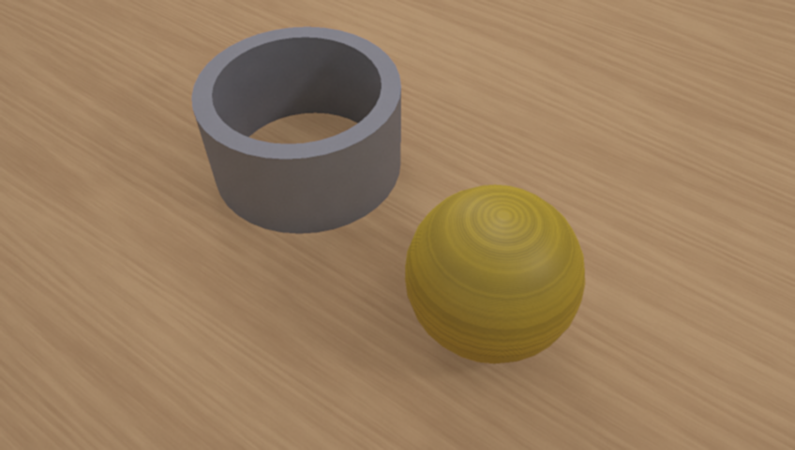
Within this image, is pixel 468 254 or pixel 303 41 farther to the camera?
pixel 303 41

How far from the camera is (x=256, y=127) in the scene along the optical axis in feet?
1.13

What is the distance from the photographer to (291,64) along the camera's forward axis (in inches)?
12.98

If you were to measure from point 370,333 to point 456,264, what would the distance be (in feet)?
0.22

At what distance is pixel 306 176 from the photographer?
273 mm

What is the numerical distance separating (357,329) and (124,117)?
0.19 meters

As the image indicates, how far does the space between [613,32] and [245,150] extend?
0.836 ft

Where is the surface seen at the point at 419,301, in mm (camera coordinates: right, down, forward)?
(8, 27, 231)

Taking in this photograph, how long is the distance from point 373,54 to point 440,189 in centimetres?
7.2

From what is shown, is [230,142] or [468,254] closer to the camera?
[468,254]

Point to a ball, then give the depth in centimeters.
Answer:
[495,274], 21.3 centimeters

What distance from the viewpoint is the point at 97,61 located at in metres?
0.39

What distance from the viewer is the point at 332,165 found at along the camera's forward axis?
10.73 inches

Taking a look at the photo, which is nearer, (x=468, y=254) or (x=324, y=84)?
(x=468, y=254)

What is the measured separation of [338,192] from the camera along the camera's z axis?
0.939 feet

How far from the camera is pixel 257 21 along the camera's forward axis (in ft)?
1.35

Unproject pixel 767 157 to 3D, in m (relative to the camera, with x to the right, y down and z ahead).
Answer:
(0.189, -0.034, 0.333)

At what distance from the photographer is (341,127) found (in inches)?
13.72
